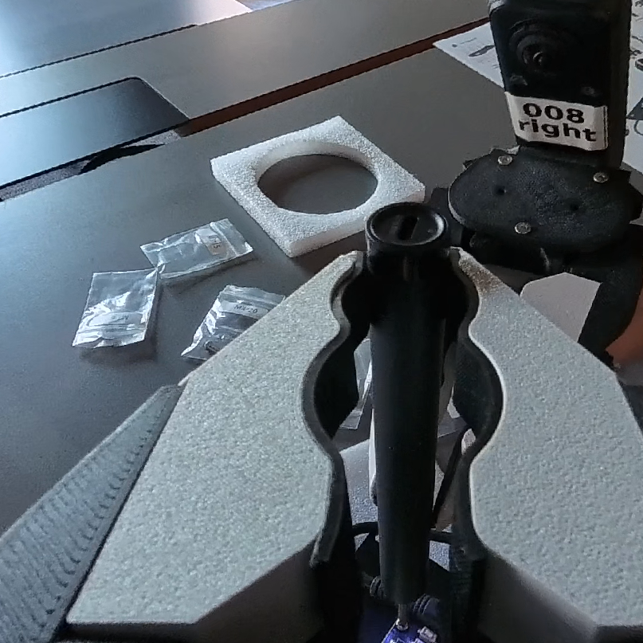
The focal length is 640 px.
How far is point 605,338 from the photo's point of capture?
205mm

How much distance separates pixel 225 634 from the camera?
0.07m

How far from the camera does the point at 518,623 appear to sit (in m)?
0.07

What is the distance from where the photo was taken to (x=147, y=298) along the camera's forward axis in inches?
16.53

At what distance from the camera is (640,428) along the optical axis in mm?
81

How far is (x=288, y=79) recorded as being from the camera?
0.61 meters

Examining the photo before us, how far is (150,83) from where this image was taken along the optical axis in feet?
2.00

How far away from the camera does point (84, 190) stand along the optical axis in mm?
500

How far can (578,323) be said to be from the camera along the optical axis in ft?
0.69
